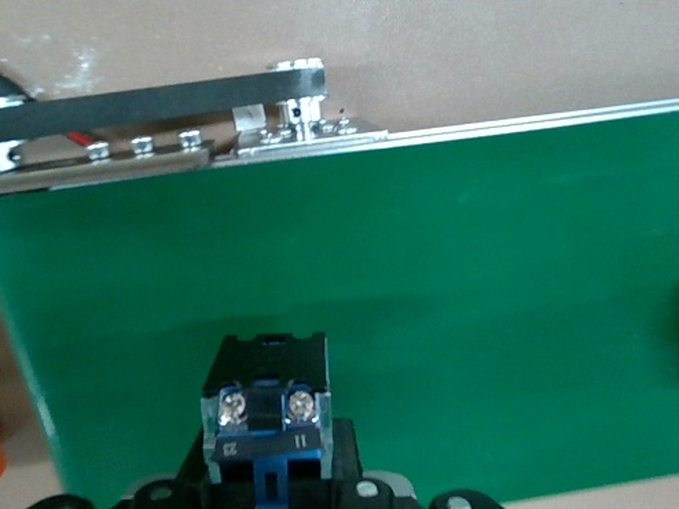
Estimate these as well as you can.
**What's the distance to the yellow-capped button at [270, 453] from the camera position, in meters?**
0.117 meters

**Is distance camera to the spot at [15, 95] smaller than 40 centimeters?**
yes

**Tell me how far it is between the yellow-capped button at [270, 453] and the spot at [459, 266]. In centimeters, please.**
9.5 centimeters

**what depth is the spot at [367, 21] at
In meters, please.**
0.218 meters

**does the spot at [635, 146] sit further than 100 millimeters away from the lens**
yes

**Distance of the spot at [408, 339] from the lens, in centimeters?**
18.9 centimeters

